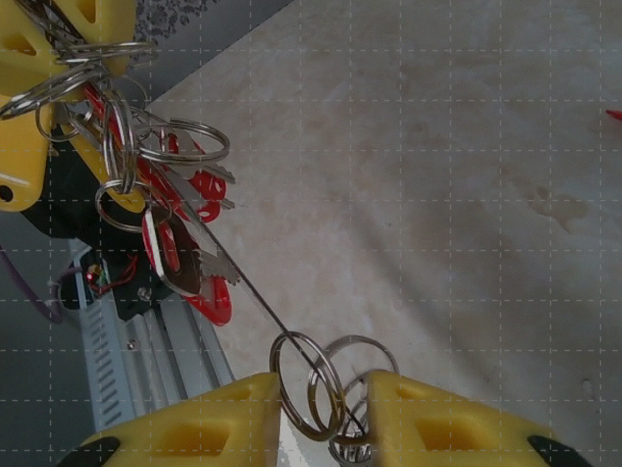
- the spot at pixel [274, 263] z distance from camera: 38 centimeters
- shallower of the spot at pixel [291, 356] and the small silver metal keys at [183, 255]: the small silver metal keys at [183, 255]
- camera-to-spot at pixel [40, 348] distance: 44 centimeters
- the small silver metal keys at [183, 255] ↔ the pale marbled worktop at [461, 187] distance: 28 centimeters
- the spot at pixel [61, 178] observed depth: 36 centimeters
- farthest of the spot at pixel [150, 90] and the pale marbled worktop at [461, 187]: the spot at pixel [150, 90]
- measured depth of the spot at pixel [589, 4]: 40 centimeters
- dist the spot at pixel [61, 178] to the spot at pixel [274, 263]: 19 centimeters
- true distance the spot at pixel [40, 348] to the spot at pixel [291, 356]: 29 centimeters
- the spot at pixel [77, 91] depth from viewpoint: 11 centimeters
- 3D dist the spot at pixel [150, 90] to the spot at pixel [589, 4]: 61 centimeters
